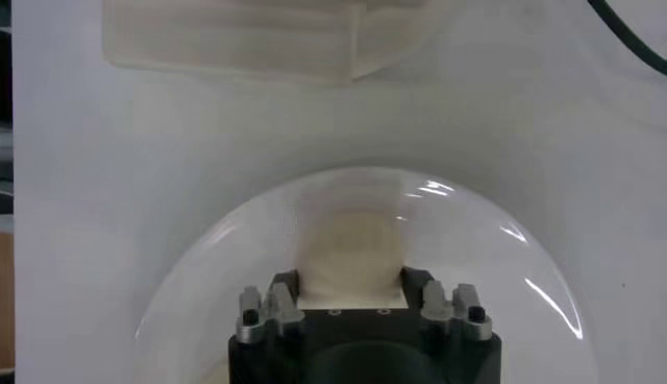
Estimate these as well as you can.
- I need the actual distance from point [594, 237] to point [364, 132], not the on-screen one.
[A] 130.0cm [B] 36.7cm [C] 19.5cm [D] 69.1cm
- [C] 19.5cm
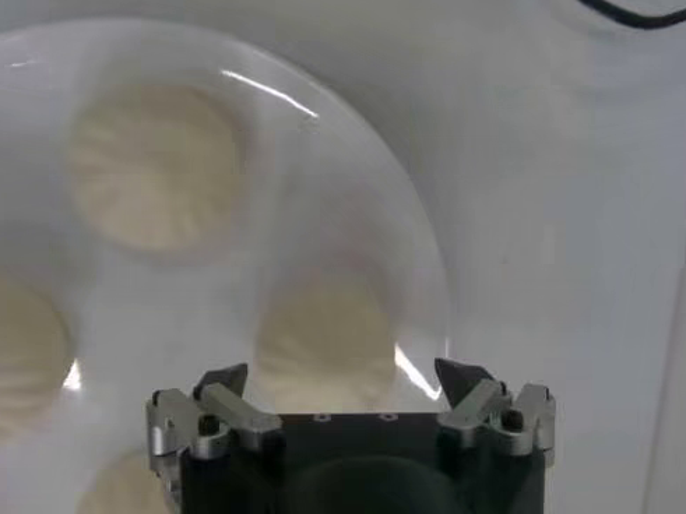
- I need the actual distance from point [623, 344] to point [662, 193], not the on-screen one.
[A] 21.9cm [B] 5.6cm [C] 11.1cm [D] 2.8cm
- [C] 11.1cm
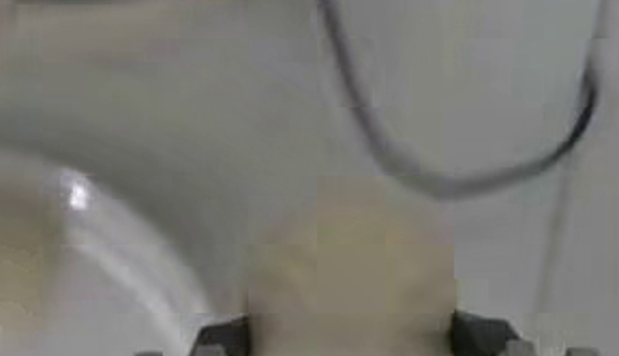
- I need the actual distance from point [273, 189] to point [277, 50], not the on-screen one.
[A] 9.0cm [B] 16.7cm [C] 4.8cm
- [A] 9.0cm
